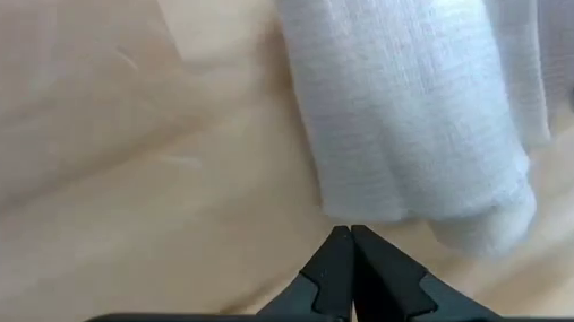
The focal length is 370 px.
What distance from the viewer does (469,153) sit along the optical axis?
0.101 metres

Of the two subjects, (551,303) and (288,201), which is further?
(551,303)

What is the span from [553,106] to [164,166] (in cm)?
17.2

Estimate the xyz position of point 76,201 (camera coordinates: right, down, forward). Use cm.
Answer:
(-5.8, 1.1, 10.5)

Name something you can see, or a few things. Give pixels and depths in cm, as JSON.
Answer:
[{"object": "short roll", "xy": [412, 119], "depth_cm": 9.8}]

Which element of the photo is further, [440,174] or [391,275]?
[440,174]

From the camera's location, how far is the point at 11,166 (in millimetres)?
99

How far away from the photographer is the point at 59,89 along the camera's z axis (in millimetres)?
100

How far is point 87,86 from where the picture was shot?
0.102 metres

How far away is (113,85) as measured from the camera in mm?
104

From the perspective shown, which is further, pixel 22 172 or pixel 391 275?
pixel 22 172

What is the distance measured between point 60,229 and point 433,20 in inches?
4.50

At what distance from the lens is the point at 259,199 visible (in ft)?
0.404

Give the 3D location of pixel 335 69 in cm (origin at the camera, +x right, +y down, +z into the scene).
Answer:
(1.3, -2.4, 9.7)

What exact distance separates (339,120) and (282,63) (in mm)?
30

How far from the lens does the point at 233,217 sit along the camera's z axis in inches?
4.76

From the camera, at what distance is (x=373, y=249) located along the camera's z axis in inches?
3.29
